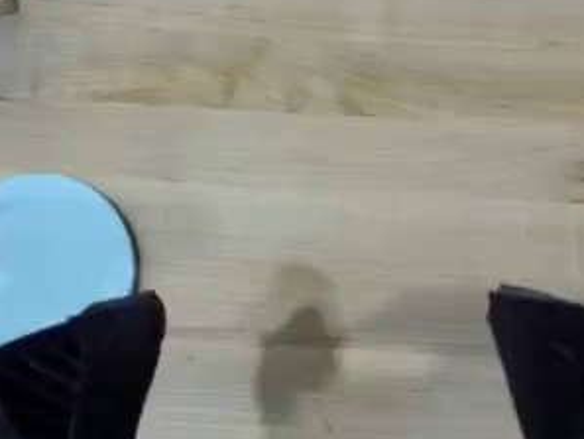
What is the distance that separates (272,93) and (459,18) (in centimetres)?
12.1

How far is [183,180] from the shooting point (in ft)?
1.408

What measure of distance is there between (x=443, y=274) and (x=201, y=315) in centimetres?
14.1

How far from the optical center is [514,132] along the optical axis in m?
0.420

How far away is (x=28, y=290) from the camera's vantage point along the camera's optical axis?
1.378 feet

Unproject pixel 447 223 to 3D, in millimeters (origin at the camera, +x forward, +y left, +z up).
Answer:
(413, -90, -2)

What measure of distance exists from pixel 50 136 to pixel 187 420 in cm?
18.7

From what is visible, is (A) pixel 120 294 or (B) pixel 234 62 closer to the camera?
(A) pixel 120 294

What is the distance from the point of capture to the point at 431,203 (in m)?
0.415

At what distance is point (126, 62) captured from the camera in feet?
1.461

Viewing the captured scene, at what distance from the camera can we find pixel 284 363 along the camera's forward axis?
40.5 cm

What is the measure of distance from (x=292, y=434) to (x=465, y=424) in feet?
0.317

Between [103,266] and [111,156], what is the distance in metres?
0.067

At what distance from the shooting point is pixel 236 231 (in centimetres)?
42.1

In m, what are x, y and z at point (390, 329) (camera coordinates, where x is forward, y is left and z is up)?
(0.404, -0.056, -0.063)

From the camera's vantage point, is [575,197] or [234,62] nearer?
[575,197]

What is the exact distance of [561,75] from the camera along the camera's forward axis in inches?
16.69

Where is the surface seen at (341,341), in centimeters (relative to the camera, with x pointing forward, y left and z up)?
(40.5, -2.8, -6.9)

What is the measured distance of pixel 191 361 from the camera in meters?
0.409

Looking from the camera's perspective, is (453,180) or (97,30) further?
(97,30)

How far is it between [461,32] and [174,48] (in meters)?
0.173
